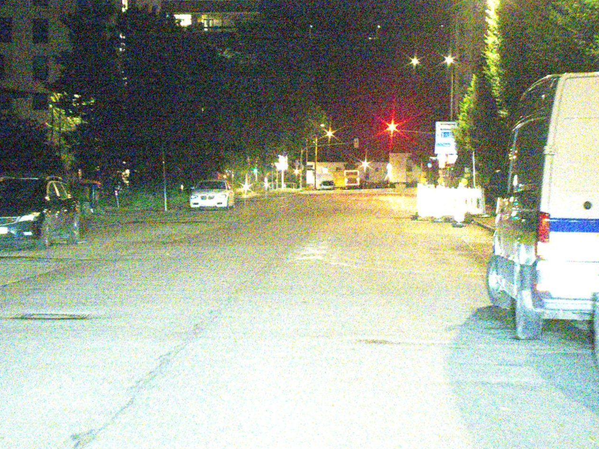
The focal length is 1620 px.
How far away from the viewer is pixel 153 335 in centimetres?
1550

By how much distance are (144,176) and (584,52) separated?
40.7 metres

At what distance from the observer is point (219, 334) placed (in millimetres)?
15668

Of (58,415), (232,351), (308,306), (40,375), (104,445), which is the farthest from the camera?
(308,306)

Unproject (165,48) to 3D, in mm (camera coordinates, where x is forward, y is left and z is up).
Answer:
(78783, 6505, 8494)

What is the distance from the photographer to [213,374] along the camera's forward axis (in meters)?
12.6

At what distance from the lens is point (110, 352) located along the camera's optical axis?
550 inches

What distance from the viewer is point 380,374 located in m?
12.9

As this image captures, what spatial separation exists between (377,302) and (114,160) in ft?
167

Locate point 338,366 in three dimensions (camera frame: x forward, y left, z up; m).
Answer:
(13.39, -0.32, -1.16)

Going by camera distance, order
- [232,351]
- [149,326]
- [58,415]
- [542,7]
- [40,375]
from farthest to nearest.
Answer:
1. [542,7]
2. [149,326]
3. [232,351]
4. [40,375]
5. [58,415]

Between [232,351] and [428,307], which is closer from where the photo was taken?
[232,351]

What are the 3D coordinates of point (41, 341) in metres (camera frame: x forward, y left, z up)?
(14.79, 2.36, -1.07)

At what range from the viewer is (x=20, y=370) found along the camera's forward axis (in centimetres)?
1262

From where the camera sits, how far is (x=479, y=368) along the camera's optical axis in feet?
44.0

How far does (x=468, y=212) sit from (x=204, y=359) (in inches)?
1524

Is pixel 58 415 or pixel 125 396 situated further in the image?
pixel 125 396

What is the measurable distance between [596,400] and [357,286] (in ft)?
37.4

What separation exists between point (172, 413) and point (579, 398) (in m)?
3.10

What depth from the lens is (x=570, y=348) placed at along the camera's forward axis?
1522 centimetres

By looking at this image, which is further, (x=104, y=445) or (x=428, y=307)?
(x=428, y=307)

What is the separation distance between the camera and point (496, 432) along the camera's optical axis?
33.2 ft

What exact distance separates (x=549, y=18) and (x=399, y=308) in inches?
968
